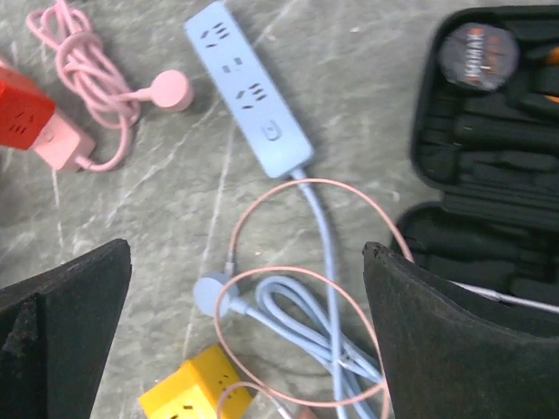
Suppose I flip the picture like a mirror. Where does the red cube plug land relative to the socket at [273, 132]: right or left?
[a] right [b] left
a
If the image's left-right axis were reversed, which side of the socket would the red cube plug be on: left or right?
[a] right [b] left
a
